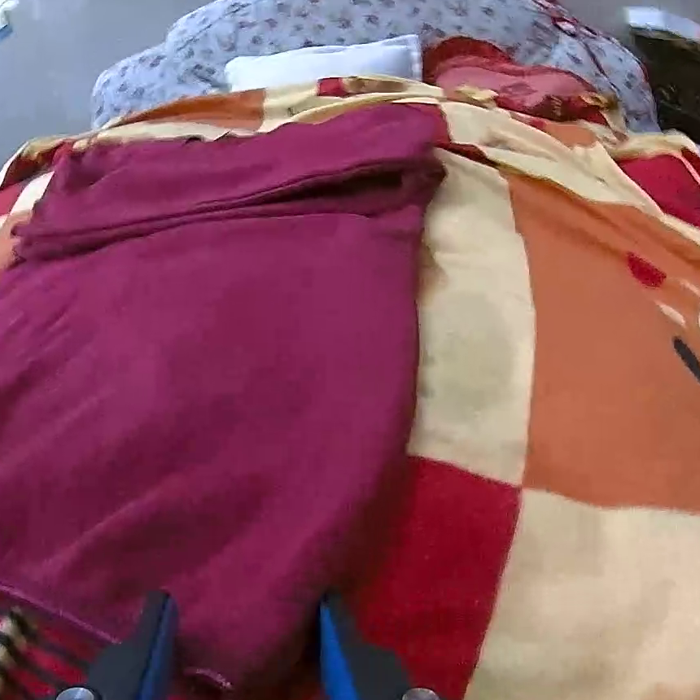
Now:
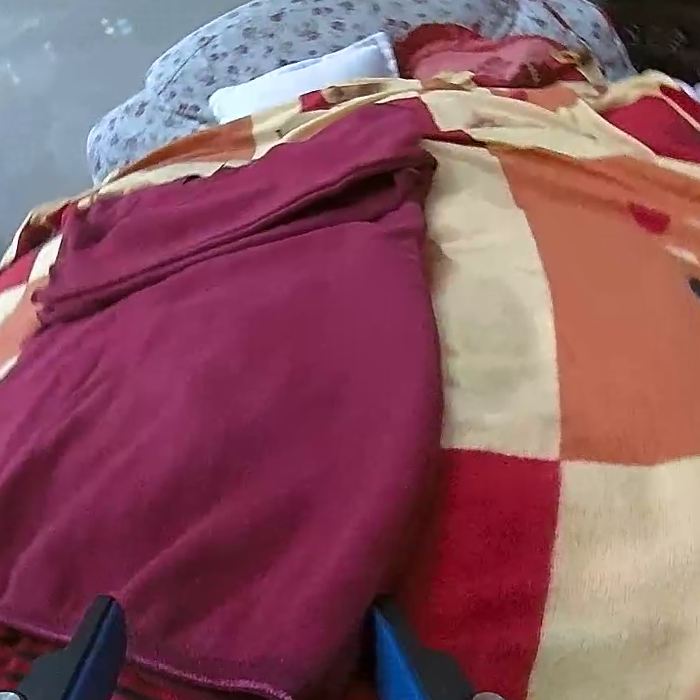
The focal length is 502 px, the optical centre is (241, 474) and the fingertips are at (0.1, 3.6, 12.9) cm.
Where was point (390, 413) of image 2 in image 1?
[361, 410]
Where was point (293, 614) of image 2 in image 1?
[242, 599]
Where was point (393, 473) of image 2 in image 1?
[357, 470]
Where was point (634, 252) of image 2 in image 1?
[624, 301]
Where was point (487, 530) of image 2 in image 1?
[441, 542]
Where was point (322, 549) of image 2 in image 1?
[278, 536]
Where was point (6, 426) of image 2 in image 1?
out of view
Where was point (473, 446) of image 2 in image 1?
[438, 457]
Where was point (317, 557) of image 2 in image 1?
[272, 543]
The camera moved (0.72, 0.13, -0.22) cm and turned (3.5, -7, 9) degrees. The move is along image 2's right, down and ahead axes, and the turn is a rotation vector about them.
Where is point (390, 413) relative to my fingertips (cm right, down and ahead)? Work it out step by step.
Same point in image 1: (361, 410)
Lens distortion: small
Without the rotation = (361, 410) rotated by (-3.5, 7, -9) degrees = (417, 416)
Parallax in x = 417 - 390 = 27 px
Pixels from centre = 417 - 241 = 176 px
Depth = (focal length * move right - pixels from centre * move ahead) / parallax = (502 * 0.72 - 176 * (-0.22)) / 27 = (361.44 - (-38.72)) / 27 = 400.16 / 27 = 14.8 cm
Right of the camera = (x - centre x) * depth / focal length = (390 - 241) * 14.8 / 502 = 4.4 cm
Down from the camera = (y - centre y) * depth / focal length = (413 - 474) * 14.8 / 502 = -1.8 cm
Offset = (right, down, depth) - fingertips = (4.4, -1.8, 14.8) - (0.1, 3.6, 12.9) = (4.3, -5.4, 1.9) cm
Between the fingers? no
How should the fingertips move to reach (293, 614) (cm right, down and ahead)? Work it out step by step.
Same point in image 1: (242, 599)
Lens distortion: small
Without the rotation = (242, 599) rotated by (-3.5, 7, -9) degrees = (327, 627)
Parallax in x = 327 - 293 = 34 px
Pixels from centre = 327 - 241 = 86 px
Depth = (focal length * move right - pixels from centre * move ahead) / parallax = (502 * 0.72 - 86 * (-0.22)) / 34 = (361.44 - (-18.92)) / 34 = 380.36 / 34 = 11.2 cm
Right of the camera = (x - centre x) * depth / focal length = (293 - 241) * 11.2 / 502 = 1.2 cm
Down from the camera = (y - centre y) * depth / focal length = (614 - 474) * 11.2 / 502 = 3.1 cm
Offset = (right, down, depth) - fingertips = (1.2, 3.1, 11.2) - (0.1, 3.6, 12.9) = (1.1, -0.5, -1.7) cm
Between the fingers? yes
